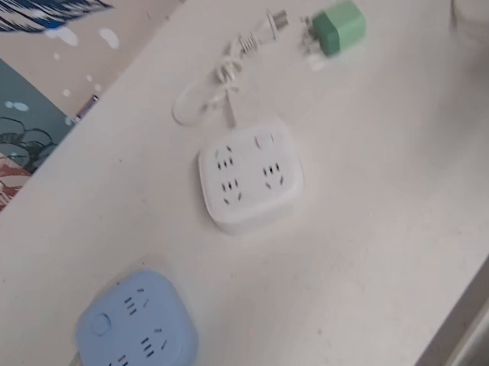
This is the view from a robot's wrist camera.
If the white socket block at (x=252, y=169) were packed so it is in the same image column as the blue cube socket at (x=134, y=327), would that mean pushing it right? No
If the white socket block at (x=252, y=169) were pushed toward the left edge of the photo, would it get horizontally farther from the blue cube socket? No
